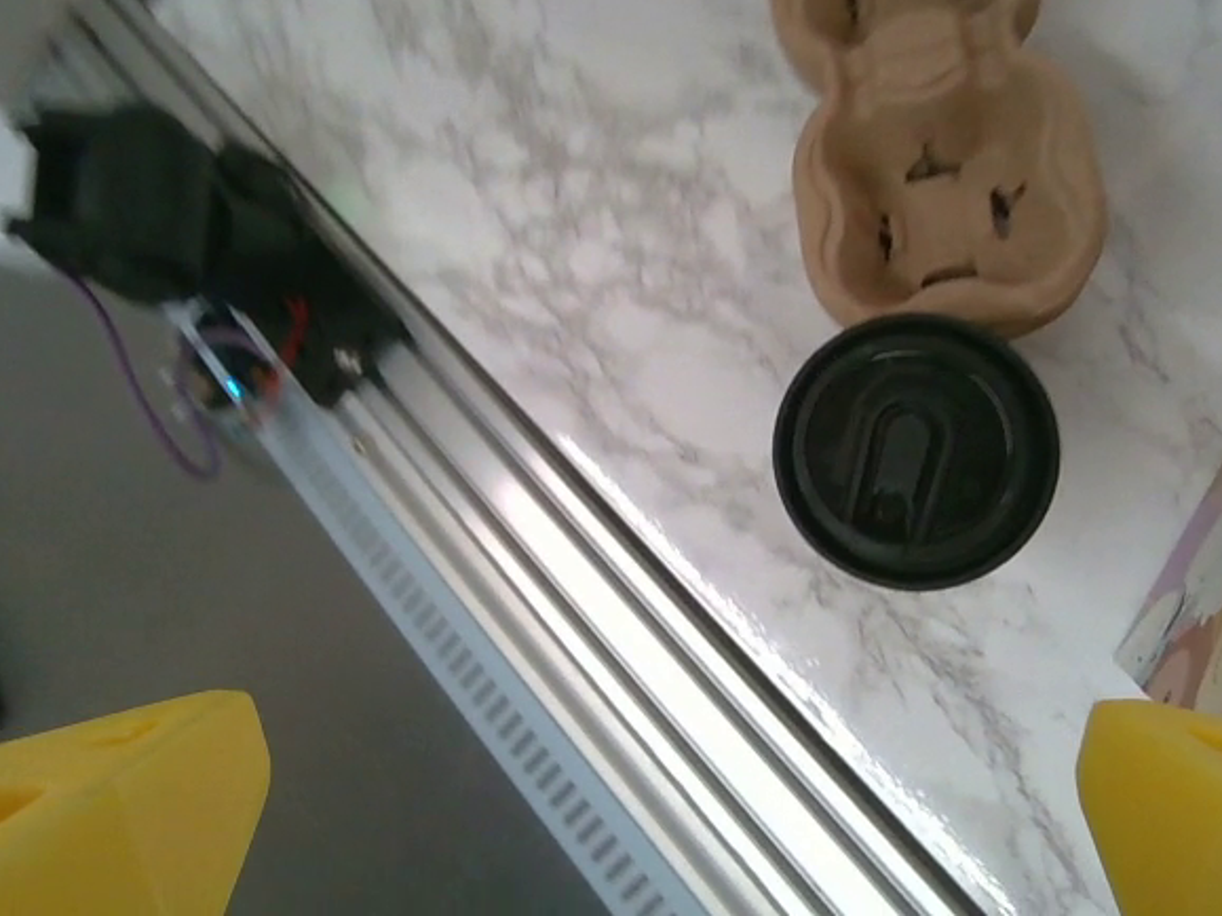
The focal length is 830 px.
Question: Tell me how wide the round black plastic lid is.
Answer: Close to 8.7 centimeters.

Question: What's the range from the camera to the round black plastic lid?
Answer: The round black plastic lid sits about 25.1 centimeters away.

